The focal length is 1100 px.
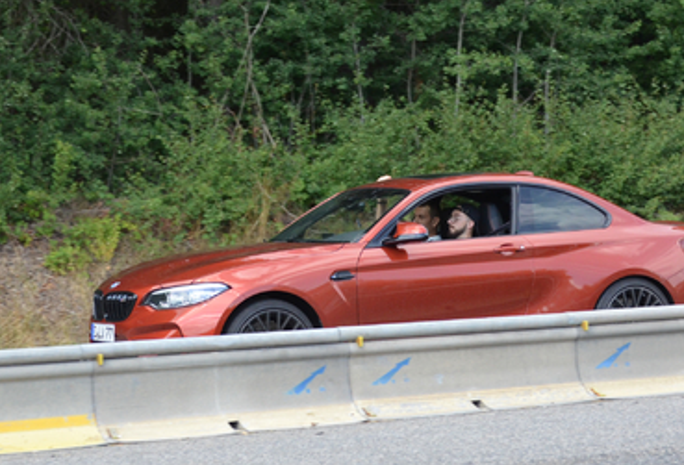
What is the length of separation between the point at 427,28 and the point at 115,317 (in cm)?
1169

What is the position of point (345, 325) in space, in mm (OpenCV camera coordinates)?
(25, 709, 8540)

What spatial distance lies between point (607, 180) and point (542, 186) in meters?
6.33

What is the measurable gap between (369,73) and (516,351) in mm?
11595

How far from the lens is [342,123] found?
1600 centimetres

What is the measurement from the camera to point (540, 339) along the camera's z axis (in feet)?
27.6

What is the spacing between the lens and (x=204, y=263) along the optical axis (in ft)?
27.4

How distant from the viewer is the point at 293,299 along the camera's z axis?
8.33 meters

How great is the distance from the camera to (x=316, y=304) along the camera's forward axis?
27.4 ft

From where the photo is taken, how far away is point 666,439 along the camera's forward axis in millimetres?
7198

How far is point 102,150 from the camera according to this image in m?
15.8

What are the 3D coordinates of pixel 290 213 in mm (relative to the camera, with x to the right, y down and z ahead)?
(-690, -247, 14635)

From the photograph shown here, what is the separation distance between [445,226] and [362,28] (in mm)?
10414

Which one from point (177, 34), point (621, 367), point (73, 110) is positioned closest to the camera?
point (621, 367)

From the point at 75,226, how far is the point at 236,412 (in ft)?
21.6

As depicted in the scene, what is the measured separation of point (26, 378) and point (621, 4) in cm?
1544

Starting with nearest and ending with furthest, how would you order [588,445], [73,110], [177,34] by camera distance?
[588,445], [73,110], [177,34]

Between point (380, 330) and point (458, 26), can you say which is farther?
point (458, 26)

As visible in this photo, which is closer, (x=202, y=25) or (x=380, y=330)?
(x=380, y=330)

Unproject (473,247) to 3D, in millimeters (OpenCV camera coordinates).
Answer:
(1064, 117, 9069)

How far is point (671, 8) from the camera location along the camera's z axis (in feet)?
64.0

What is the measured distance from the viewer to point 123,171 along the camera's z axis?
15.8m

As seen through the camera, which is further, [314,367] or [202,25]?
[202,25]
